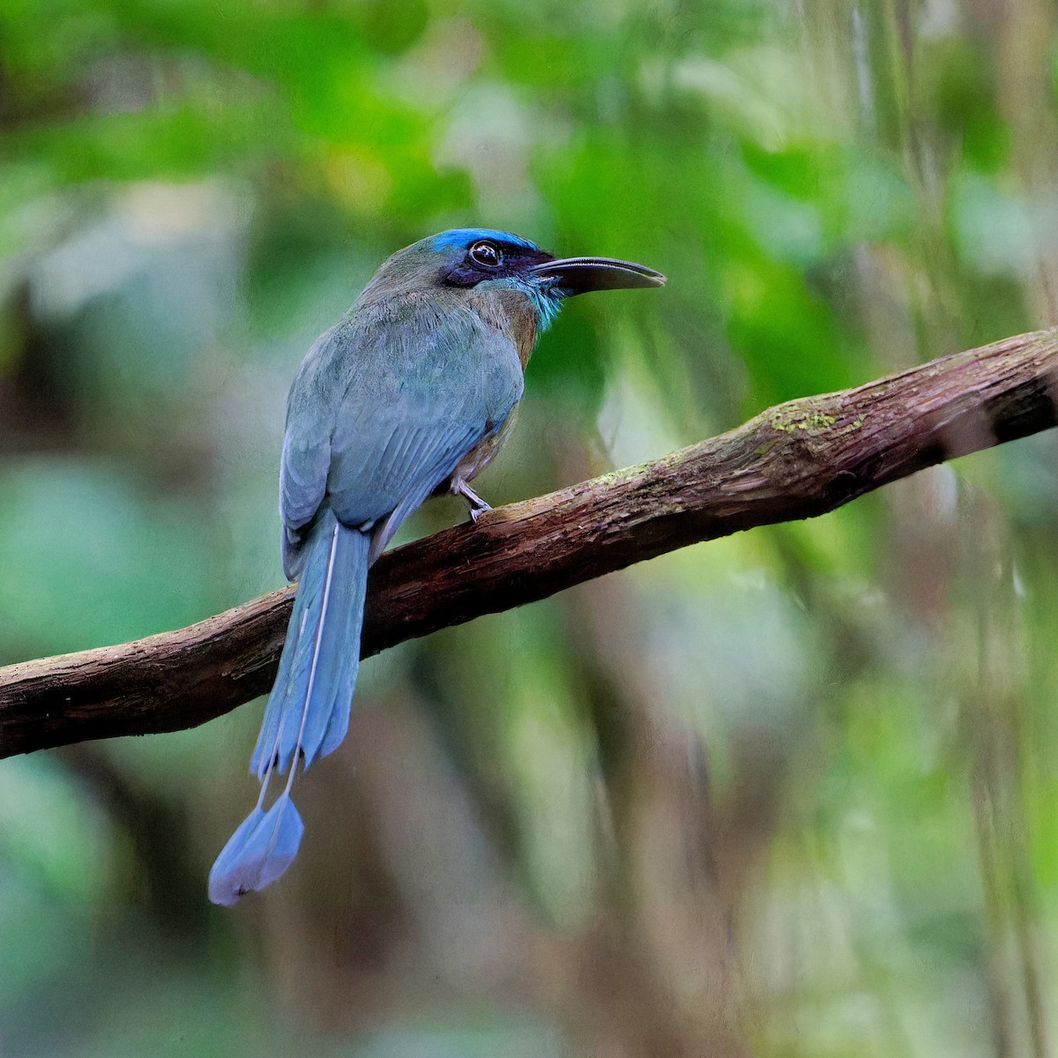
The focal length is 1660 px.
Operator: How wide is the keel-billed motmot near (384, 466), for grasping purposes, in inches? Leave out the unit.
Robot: 3.1
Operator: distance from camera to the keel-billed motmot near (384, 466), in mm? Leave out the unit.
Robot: 603
